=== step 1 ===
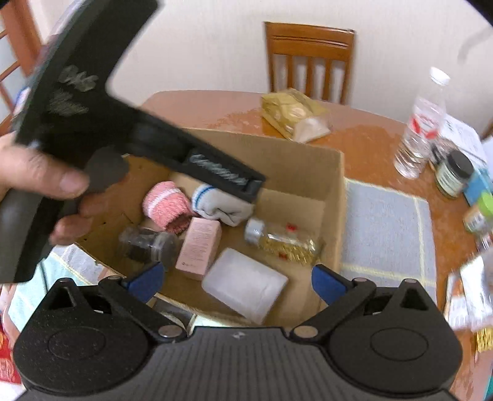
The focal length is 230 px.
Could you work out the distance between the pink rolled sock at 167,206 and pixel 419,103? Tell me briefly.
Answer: Approximately 431 millimetres.
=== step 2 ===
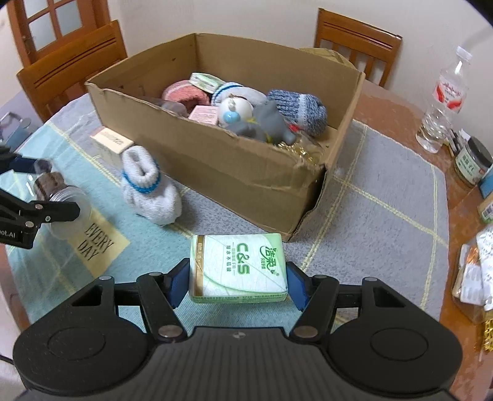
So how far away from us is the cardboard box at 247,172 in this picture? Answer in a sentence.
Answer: It's 157 millimetres away.
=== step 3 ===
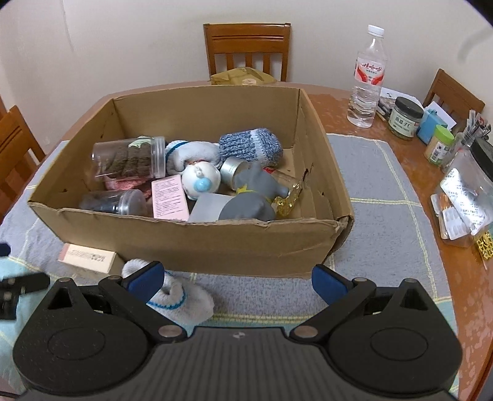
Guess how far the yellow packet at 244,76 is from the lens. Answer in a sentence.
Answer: I'd say 410 millimetres.
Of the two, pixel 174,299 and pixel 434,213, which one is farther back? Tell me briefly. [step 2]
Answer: Pixel 434,213.
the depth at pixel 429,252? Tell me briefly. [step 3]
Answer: Depth: 223 millimetres.
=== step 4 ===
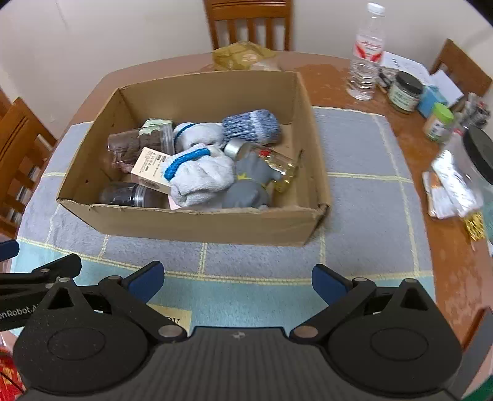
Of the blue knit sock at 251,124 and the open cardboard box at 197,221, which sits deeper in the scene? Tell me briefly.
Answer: Looks like the blue knit sock.
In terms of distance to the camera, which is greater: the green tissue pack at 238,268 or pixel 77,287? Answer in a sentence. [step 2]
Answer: That would be pixel 77,287.
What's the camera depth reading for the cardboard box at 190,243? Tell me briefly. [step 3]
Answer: Estimated at 161 millimetres.
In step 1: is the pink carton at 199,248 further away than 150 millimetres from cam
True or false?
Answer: true
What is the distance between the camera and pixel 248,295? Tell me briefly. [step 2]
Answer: Looks like 115 millimetres.
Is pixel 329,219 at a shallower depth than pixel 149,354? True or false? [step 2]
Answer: false
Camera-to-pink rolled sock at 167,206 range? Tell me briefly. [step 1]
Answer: Somewhere near 318 millimetres.
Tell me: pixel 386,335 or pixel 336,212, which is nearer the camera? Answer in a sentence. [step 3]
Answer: It looks like pixel 386,335 is nearer.
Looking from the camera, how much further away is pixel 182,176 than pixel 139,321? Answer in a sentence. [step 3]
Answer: My estimate is 191 millimetres.
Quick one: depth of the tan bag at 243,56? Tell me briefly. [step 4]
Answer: About 389 millimetres from the camera.
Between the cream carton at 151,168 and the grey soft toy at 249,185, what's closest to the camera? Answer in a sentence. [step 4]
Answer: That would be the grey soft toy.
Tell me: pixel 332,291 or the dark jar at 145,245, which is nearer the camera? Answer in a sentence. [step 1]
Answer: The closer one is pixel 332,291.
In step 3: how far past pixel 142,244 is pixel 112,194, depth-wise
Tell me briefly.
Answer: Around 54 millimetres deeper.
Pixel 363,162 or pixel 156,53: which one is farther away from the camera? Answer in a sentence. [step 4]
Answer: Pixel 156,53 is further away.
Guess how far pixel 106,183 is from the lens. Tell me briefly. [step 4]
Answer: 294 millimetres from the camera.
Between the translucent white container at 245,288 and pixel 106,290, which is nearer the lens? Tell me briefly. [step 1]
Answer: Pixel 106,290, by the look of it.
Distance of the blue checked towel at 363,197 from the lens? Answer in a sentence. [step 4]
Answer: It's 290 millimetres away.
